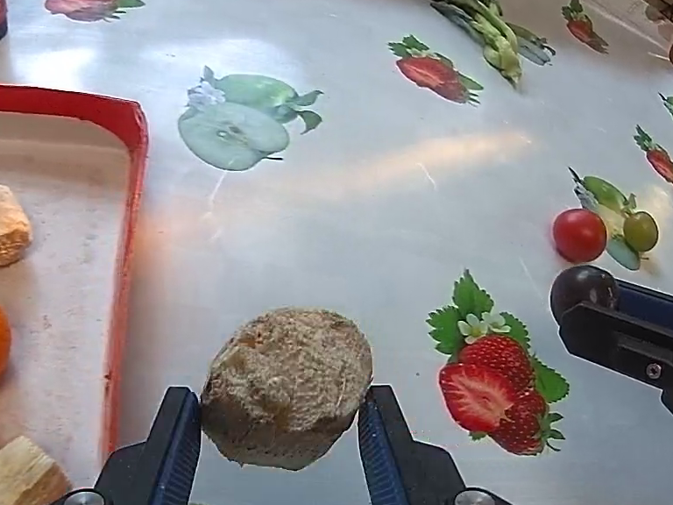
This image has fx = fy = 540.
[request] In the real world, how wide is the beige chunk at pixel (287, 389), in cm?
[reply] 3.3
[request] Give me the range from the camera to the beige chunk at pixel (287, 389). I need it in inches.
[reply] 4.4
